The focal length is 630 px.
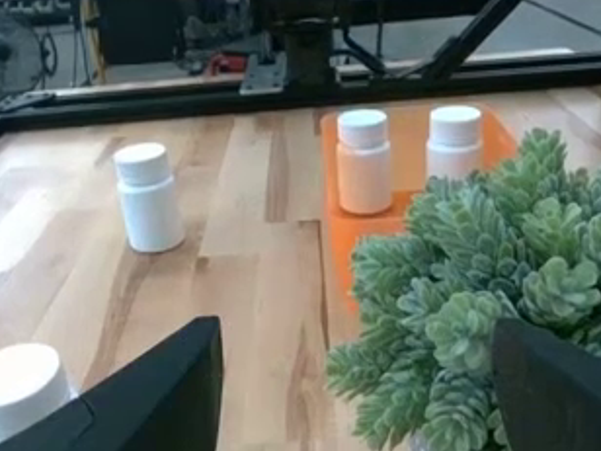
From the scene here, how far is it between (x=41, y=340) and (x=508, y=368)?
1.155 ft

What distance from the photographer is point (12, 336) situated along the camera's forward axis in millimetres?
392

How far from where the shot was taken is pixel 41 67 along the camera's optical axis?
10.415 feet

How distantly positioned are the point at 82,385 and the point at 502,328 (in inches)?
11.75

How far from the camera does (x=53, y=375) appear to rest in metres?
0.241

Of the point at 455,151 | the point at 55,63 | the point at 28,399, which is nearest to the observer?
the point at 28,399

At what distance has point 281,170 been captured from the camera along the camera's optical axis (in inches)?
21.79

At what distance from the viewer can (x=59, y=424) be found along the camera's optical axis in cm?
6.7

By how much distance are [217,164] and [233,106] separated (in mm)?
154

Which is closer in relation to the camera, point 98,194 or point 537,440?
point 537,440

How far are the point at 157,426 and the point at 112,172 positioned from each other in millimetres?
549

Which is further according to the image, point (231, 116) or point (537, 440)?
point (231, 116)

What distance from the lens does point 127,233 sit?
46.7 centimetres

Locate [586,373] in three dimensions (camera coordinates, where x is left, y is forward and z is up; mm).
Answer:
(-37, 81, -19)

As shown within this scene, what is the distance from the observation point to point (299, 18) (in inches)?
26.95

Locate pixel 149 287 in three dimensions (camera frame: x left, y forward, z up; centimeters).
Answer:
(10.2, 42.7, -4.2)

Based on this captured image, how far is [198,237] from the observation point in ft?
1.561
